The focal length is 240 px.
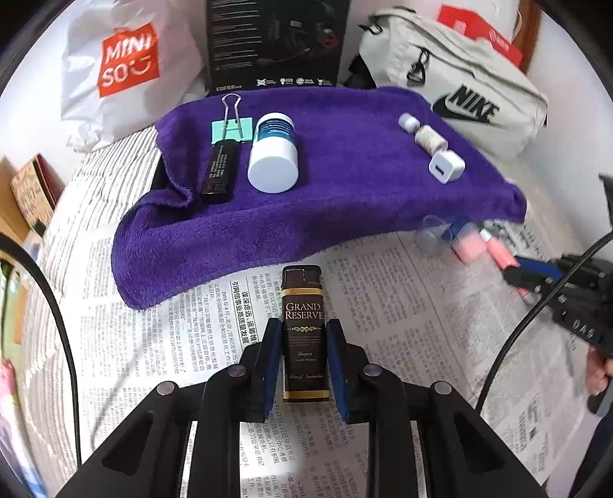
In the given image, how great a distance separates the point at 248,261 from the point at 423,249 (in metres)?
0.13

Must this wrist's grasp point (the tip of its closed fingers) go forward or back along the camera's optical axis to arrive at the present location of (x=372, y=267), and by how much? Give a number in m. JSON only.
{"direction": "forward", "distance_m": 0.021}

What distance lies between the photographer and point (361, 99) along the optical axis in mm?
246

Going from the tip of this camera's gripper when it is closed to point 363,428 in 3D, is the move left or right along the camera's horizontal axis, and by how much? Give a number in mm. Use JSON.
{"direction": "right", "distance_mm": 31}

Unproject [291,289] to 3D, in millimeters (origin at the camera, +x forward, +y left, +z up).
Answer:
(127, 6, -12)

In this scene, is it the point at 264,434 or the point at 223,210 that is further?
the point at 223,210

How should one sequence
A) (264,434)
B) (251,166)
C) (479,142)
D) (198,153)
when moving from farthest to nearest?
(479,142) → (198,153) → (251,166) → (264,434)

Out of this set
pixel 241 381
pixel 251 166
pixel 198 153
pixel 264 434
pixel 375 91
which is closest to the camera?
pixel 241 381

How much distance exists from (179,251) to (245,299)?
1.85 inches

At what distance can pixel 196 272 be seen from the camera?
0.424ft

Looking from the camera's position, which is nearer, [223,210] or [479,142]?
[223,210]

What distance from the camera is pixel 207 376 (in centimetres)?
10.9

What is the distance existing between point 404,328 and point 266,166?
137 millimetres

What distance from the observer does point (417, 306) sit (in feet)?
0.45

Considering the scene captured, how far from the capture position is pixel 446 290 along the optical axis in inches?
5.74

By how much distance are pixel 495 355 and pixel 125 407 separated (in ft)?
0.80

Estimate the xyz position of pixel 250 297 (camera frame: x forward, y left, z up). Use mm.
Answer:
(135, 31, -19)

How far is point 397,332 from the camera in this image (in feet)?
0.42

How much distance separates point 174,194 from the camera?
5.44 inches

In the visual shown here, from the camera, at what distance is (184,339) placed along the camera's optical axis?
4.64 inches

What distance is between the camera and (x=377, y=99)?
0.25 meters

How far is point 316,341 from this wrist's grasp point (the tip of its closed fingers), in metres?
0.02

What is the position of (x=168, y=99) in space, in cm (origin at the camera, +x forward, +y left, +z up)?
(22.2, 18.5, 22.9)

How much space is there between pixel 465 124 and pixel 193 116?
0.40 metres

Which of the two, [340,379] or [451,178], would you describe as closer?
[340,379]

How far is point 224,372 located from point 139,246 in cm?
8.3

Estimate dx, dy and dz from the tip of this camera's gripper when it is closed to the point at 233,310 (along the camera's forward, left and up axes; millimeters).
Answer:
(0, 40, 9)
